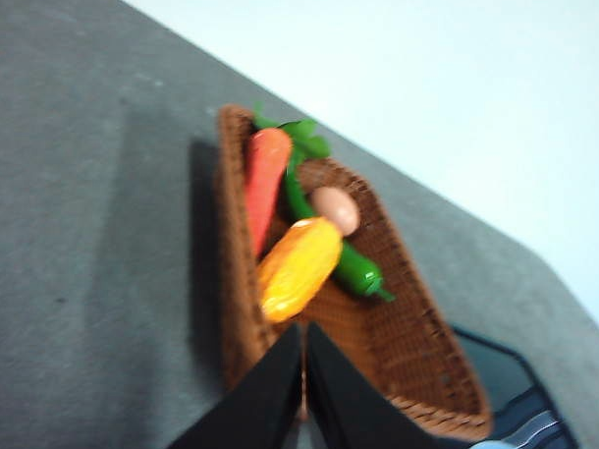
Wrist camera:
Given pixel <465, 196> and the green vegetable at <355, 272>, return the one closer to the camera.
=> The green vegetable at <355, 272>
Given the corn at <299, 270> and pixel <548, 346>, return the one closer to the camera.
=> The corn at <299, 270>
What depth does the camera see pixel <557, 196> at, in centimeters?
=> About 103.7 centimeters
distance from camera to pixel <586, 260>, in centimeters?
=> About 121.8 centimeters
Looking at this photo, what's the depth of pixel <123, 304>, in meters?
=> About 0.263 meters
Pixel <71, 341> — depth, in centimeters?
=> About 22.7 centimeters
